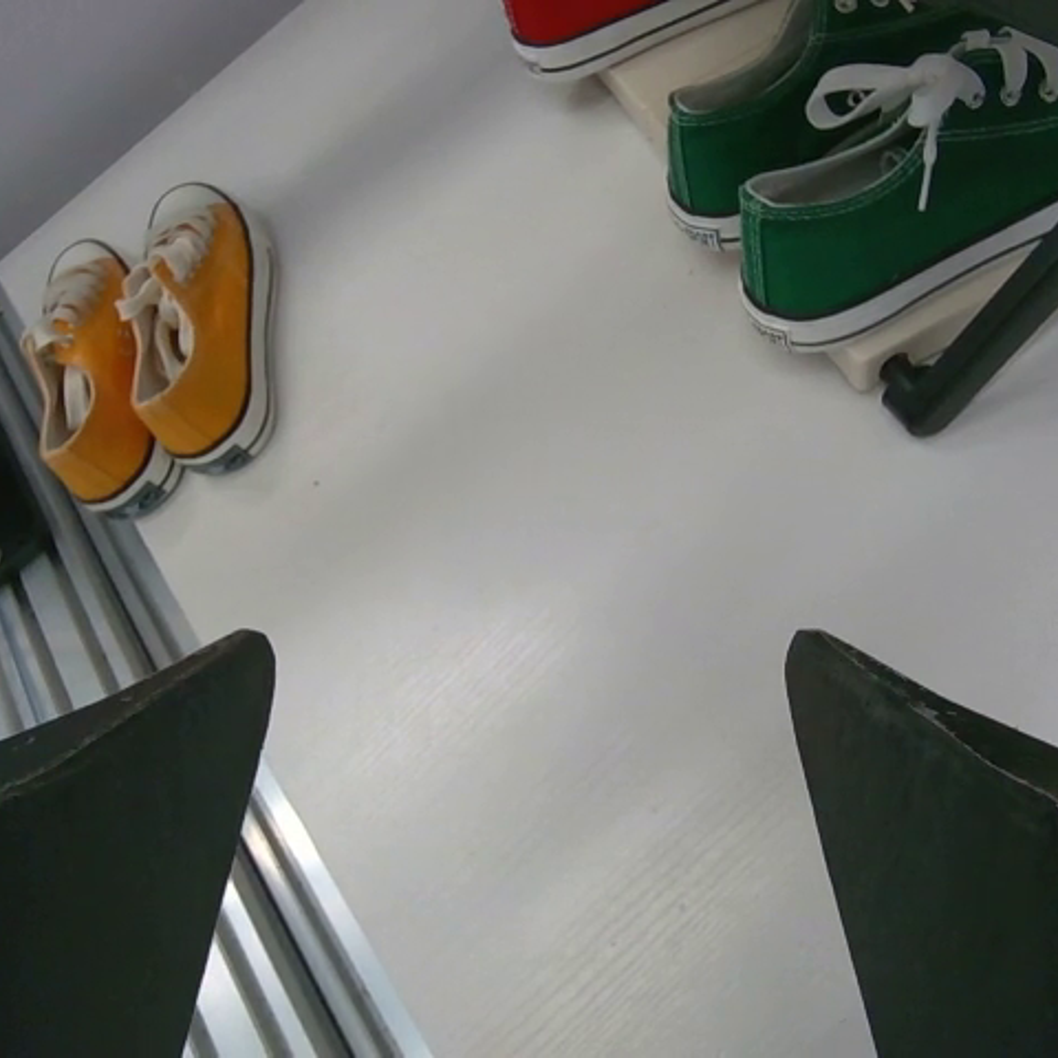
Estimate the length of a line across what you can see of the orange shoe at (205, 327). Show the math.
True span ≈ 7.8 cm
Endpoints: (135, 329), (268, 327)
Apparent span = √((268 - 135)² + (329 - 327)²) = 133 px
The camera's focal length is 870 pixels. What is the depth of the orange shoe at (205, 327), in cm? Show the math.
Depth = focal length × true span / apparent span = 870 × 7.8 / 133 = 51.0 cm
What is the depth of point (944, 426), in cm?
37.6
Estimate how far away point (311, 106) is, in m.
0.678
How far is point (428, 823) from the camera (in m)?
0.384
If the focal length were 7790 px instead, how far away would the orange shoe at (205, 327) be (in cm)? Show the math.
Depth = focal length × true span / apparent span = 7790 × 7.8 / 133 = 456.9 cm
